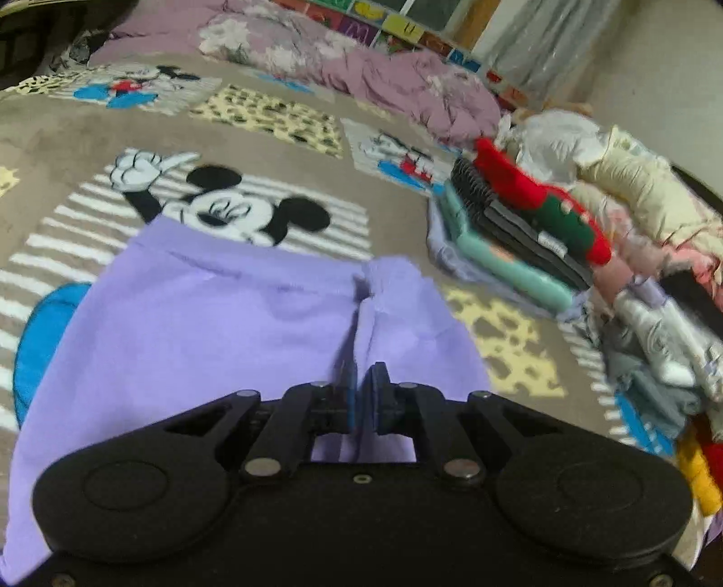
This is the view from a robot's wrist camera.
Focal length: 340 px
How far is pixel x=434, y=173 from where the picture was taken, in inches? 27.9 inches
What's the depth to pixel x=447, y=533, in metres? 0.044 metres
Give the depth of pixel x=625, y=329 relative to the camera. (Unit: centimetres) 40.3 centimetres
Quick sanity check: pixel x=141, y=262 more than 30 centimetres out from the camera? No
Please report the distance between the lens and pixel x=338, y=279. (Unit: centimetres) 26.1 centimetres
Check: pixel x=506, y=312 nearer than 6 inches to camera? No
